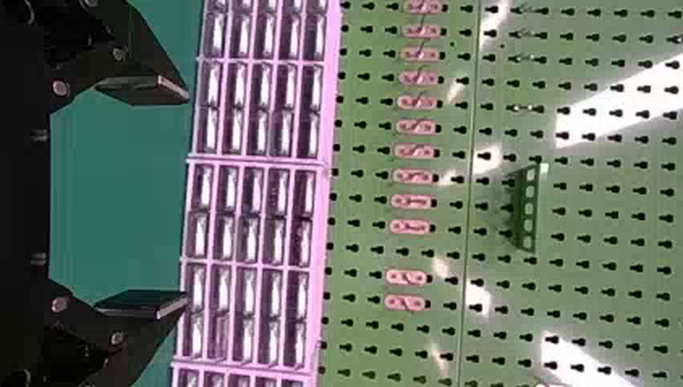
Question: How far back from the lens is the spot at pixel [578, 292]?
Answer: About 663 mm

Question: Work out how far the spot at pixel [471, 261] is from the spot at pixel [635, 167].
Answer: About 363 mm

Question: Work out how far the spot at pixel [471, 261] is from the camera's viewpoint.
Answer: About 681 mm

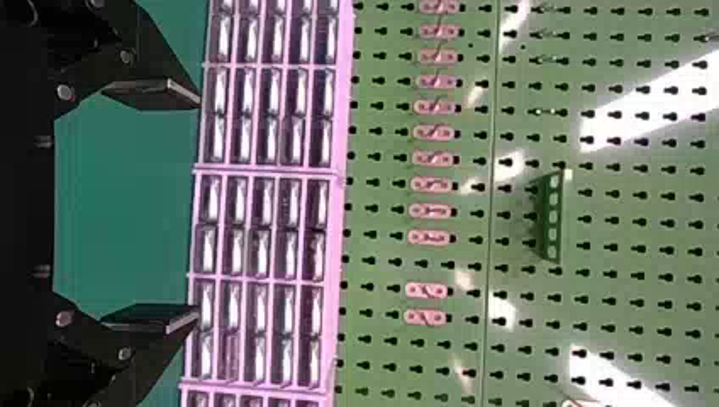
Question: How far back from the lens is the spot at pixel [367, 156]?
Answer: About 707 mm

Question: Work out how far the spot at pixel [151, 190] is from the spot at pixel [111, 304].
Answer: About 149 mm

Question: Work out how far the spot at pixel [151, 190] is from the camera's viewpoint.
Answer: About 484 mm

